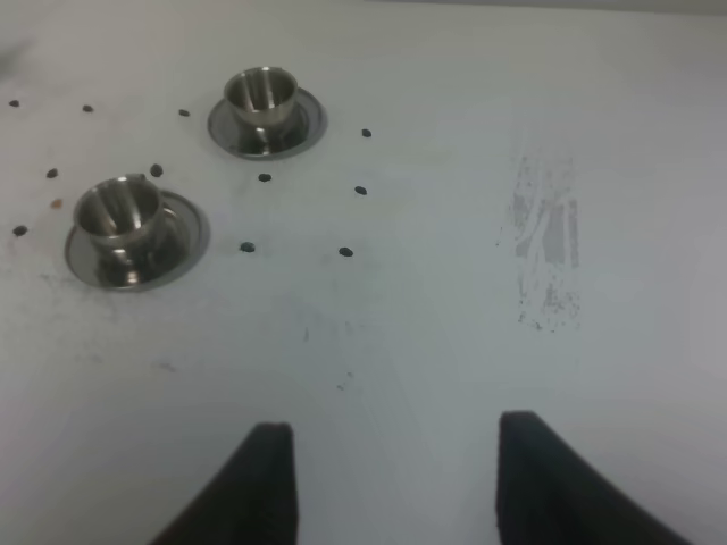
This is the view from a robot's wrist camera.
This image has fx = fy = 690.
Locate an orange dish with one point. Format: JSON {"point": null}
Locate any teacups with one point. Format: JSON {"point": [261, 99]}
Compute the depth of the desk near <454, 342> in camera coordinates. Use inches. Roughly is fine. Format: JSON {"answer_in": 17}
